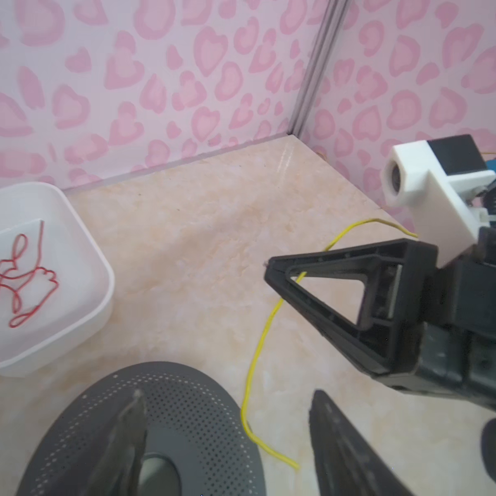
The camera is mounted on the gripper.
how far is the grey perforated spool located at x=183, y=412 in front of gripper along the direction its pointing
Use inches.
4.4 in
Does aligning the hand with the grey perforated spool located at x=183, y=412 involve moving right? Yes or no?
no
